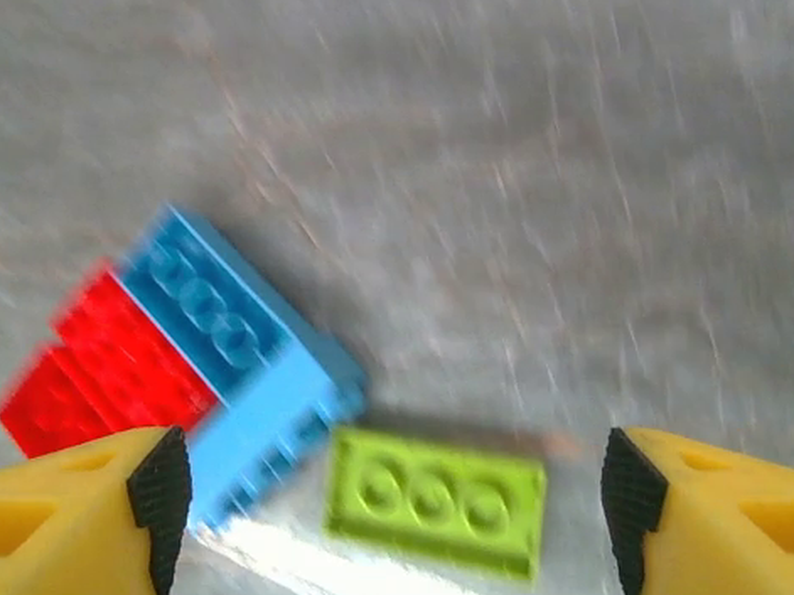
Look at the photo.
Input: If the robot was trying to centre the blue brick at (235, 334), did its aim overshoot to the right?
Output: yes
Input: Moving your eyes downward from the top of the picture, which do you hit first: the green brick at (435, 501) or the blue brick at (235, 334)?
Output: the blue brick
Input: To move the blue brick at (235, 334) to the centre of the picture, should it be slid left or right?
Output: right
